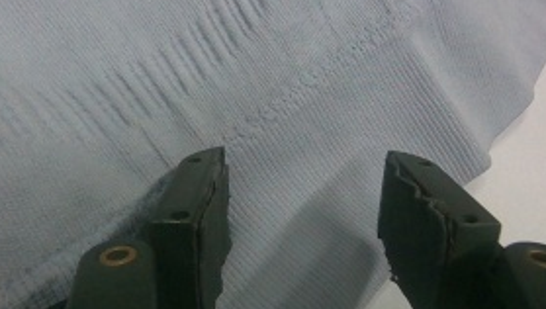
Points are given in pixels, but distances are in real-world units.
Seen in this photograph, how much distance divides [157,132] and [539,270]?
0.276ft

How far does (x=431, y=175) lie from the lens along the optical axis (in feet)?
0.296

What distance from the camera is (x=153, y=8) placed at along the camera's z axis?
12.2cm

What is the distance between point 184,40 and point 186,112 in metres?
0.023

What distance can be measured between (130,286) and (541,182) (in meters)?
0.152

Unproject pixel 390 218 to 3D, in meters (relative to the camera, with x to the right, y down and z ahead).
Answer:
(0.027, 0.015, 0.097)

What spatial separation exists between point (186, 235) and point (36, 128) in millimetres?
49

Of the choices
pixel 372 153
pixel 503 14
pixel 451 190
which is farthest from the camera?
pixel 503 14

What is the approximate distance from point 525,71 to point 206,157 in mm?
149

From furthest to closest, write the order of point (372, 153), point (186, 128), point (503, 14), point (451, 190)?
point (503, 14)
point (372, 153)
point (186, 128)
point (451, 190)

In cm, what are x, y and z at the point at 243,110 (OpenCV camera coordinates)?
(-0.8, -1.2, 11.9)

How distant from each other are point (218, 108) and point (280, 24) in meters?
0.039

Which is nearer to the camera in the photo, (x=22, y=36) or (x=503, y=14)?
(x=22, y=36)

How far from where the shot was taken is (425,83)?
5.86 inches

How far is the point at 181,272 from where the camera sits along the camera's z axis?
7.4 cm

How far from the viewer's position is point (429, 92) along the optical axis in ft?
0.483

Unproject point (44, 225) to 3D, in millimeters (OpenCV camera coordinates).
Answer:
(-48, 15, 87)

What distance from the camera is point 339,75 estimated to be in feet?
0.460

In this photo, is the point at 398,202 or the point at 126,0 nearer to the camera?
the point at 398,202

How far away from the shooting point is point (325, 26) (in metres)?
0.147

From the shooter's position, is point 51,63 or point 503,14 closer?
point 51,63

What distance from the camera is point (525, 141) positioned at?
6.43 inches

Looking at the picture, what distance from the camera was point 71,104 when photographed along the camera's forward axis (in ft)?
0.327
